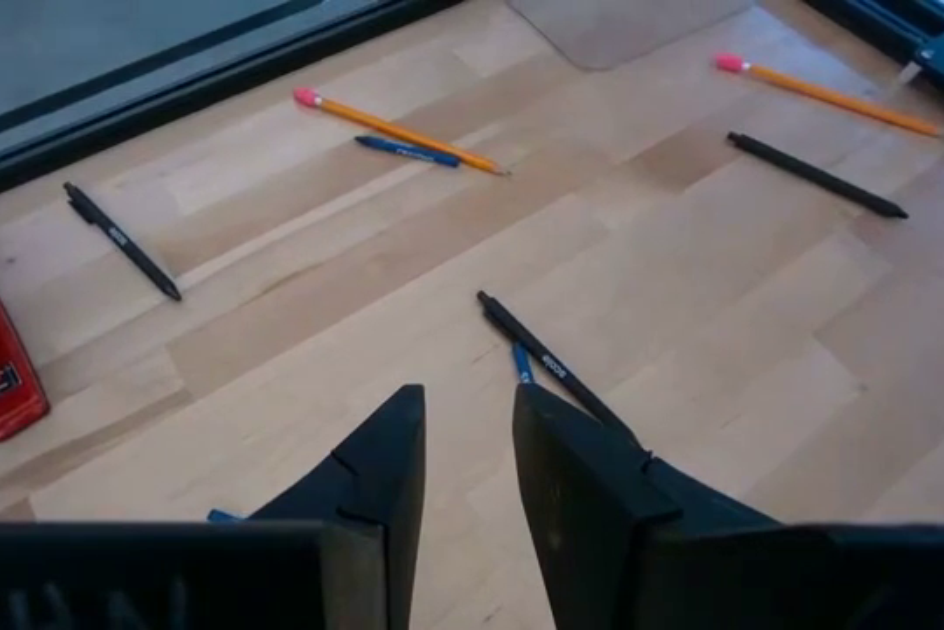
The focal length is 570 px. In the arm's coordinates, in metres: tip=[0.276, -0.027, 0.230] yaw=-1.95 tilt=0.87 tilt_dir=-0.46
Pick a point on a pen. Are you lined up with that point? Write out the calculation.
Pen: pixel (81, 202)
Where the gripper would land if it went straight down: (390, 565)
Gap right in the picture ≈ -0.239 m
Gap up in the picture ≈ 0.251 m
Picture right, in the arm's axes = (cos(yaw), sin(yaw)) = (cos(-1.95), sin(-1.95)) = (-0.370, -0.929)
Picture up, in the arm's axes = (-sin(yaw), cos(yaw)) = (0.929, -0.370)
Move = gap right × picture right + gap up × picture up = -0.239 × (-0.370, -0.929) + 0.251 × (0.929, -0.370) = (0.322, 0.129) m
New position = tip + move = (0.276, -0.027) + (0.322, 0.129) = (0.598, 0.102) m
Length of the move = √(0.322² + 0.129²) = 0.347 m
Lined up (within 0.02 m)? 0.347 ≥ 0.02, so no
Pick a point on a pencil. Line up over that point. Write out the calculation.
Pencil: pixel (310, 98)
Where the gripper would land if it went straight down: (390, 565)
Gap right in the picture ≈ -0.076 m
Gap up in the picture ≈ 0.366 m
Picture right, in the arm's axes = (cos(yaw), sin(yaw)) = (cos(-1.95), sin(-1.95)) = (-0.370, -0.929)
Picture up, in the arm's axes = (-sin(yaw), cos(yaw)) = (0.929, -0.370)
Move = gap right × picture right + gap up × picture up = -0.076 × (-0.370, -0.929) + 0.366 × (0.929, -0.370) = (0.368, -0.065) m
New position = tip + move = (0.276, -0.027) + (0.368, -0.065) = (0.644, -0.092) m
Length of the move = √(0.368² + (-0.065)²) = 0.374 m
Lined up to begin with (within 0.02 m)? 0.374 ≥ 0.02, so no
